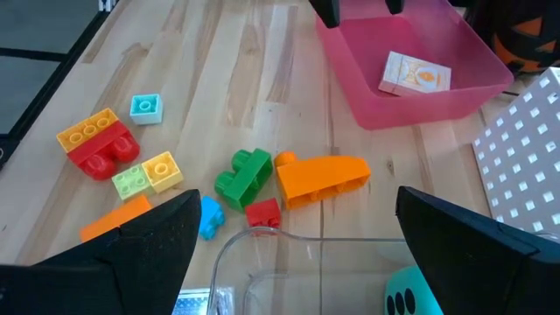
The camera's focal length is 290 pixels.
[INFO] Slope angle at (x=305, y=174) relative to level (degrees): 1 degree
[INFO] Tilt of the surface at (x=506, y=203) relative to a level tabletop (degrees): 89 degrees
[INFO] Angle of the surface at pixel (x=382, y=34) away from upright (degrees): 90 degrees
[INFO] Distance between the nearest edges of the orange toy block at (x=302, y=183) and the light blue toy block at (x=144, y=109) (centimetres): 16 cm
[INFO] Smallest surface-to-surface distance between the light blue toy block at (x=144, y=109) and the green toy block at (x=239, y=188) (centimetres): 12 cm
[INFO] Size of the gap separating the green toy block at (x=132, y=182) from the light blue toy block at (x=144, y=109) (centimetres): 7 cm
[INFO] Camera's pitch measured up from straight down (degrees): 32 degrees
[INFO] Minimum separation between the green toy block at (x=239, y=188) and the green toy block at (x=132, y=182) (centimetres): 7 cm
